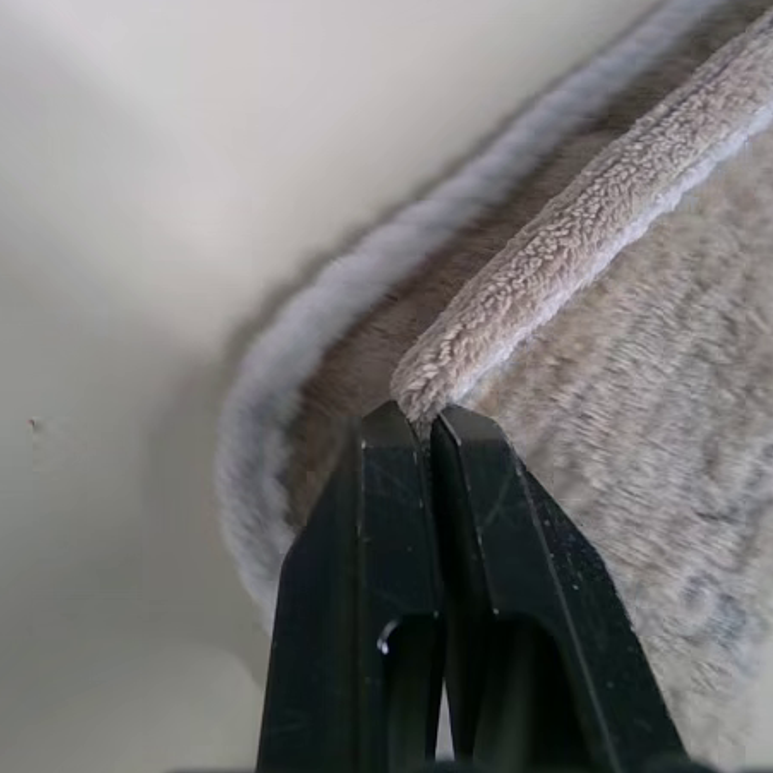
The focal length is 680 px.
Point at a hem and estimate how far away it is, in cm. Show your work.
Pixel: (619, 184)
Endpoints: (612, 144), (670, 209)
Apparent span = √((670 − 612)² + (209 − 144)²) = 87 px
Real span ≈ 1.4 cm
Distance = focal length × real span ÷ apparent span = 680 × 1.4 ÷ 87 = 10.9 cm
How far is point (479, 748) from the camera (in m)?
0.067
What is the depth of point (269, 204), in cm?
11.8
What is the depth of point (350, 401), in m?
0.105
